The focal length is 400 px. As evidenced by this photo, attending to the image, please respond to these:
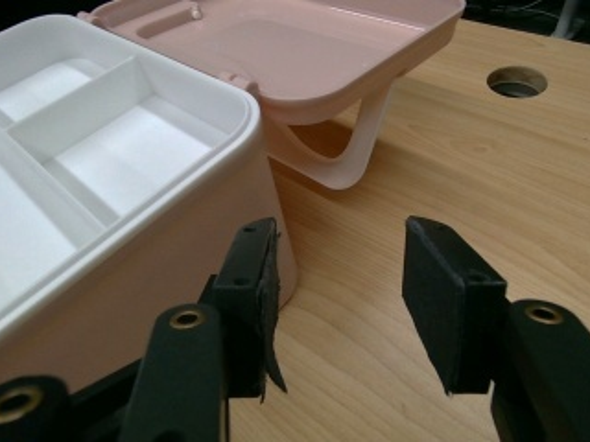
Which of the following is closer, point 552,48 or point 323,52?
point 323,52

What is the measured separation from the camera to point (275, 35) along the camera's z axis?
0.959 feet

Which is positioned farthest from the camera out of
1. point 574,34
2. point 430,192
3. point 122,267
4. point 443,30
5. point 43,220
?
point 574,34

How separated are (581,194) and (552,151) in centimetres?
4.4

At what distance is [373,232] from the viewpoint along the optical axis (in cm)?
27.7

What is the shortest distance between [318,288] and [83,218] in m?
0.141

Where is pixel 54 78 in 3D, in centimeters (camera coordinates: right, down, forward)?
(-15.7, -9.3, 26.6)

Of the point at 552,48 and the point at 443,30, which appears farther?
the point at 552,48

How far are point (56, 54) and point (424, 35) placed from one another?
9.46 inches

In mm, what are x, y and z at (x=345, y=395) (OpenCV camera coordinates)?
(27, 93, 214)

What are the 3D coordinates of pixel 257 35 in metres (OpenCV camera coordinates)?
(-0.028, -0.137, 0.296)

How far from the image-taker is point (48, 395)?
0.057 m

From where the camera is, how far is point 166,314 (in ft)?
0.229

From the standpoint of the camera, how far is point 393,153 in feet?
1.054

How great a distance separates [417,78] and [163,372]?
38.5cm

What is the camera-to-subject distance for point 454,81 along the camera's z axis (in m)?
0.367

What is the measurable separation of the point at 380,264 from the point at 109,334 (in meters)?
0.167

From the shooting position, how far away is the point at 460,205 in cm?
27.8

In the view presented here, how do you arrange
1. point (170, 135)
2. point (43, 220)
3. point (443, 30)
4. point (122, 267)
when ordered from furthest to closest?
1. point (443, 30)
2. point (170, 135)
3. point (43, 220)
4. point (122, 267)

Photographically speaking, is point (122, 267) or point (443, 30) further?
point (443, 30)

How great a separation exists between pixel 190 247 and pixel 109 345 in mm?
46

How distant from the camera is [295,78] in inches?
9.68

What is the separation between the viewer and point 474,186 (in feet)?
0.941
